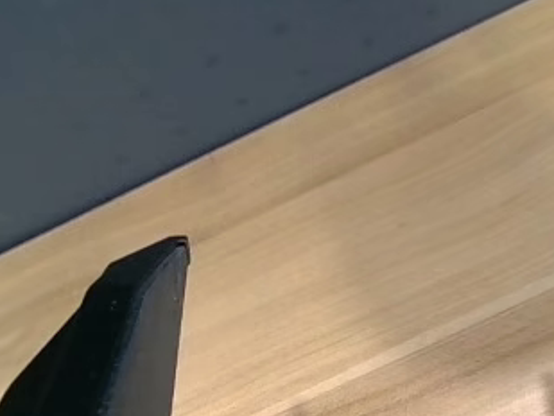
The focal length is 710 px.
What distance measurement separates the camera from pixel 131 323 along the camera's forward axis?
0.317ft

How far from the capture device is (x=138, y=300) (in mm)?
102

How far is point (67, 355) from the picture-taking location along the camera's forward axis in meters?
0.091

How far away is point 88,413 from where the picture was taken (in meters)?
0.082

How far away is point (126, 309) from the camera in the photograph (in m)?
0.099
